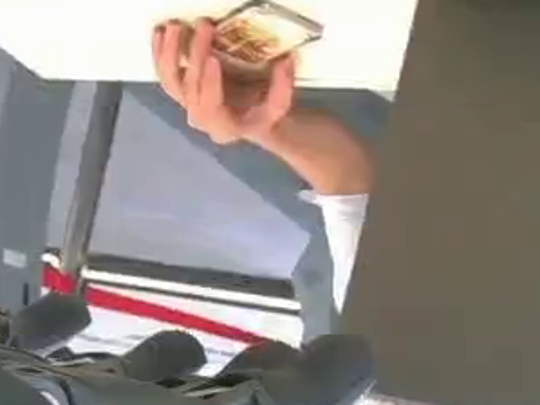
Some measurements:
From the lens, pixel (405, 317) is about 37.4 centimeters away.
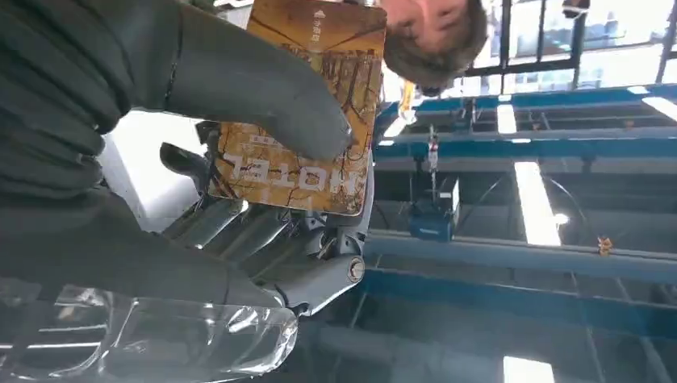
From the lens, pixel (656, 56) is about 353.0 centimeters away.
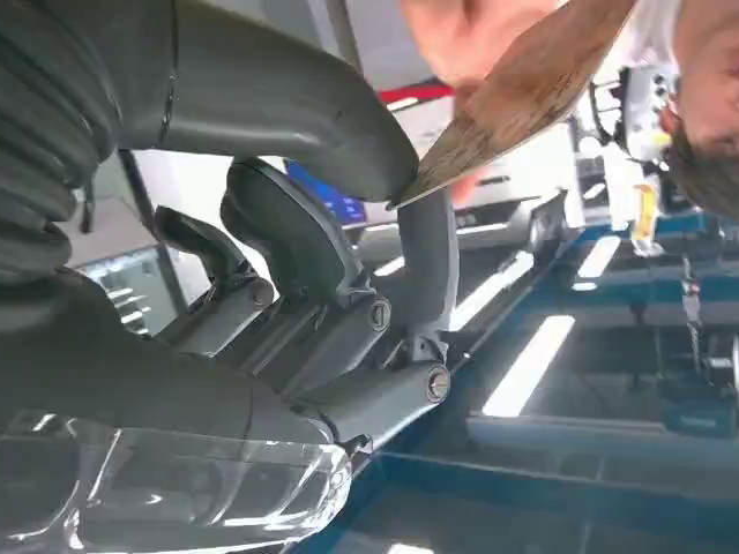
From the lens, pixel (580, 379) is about 315.5 centimeters away.
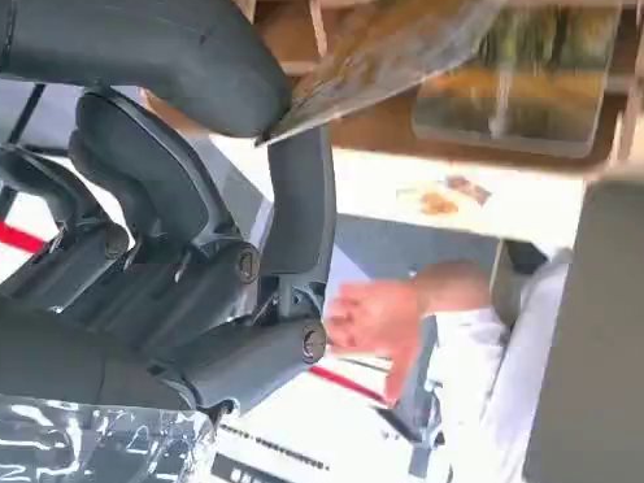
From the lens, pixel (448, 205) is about 65.0 centimeters away.
